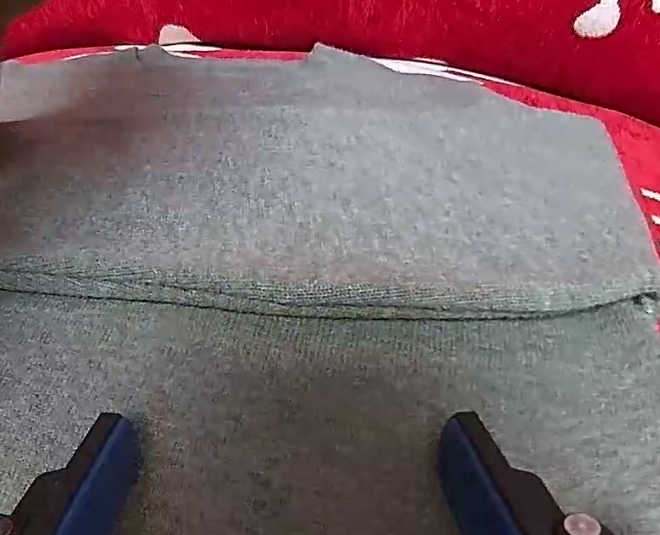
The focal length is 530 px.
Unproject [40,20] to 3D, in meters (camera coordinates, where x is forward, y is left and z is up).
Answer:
(0.375, 0.250, 0.223)

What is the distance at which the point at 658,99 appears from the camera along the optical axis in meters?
0.323

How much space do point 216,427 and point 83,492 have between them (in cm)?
4.3

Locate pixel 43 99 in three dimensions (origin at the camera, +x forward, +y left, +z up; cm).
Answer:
(25.9, 16.3, 9.9)

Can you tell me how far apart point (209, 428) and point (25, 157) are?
0.152 metres

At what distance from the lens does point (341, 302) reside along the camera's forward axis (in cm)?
14.4

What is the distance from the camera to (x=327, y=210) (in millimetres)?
173

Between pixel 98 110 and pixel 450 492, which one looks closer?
pixel 450 492

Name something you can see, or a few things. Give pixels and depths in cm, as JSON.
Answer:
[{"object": "small grey knit sweater", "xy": [266, 220], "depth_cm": 16.7}]

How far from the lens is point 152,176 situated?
0.600 ft

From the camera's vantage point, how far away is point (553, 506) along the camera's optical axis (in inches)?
3.10

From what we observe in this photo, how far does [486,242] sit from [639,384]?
67 mm

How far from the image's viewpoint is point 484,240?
166 mm

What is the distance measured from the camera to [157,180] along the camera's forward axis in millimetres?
181

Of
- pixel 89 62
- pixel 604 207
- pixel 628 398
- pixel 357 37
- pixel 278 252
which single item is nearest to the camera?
pixel 628 398

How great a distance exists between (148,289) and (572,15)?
1.046ft

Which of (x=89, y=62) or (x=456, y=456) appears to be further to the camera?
(x=89, y=62)

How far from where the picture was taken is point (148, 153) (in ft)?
0.644
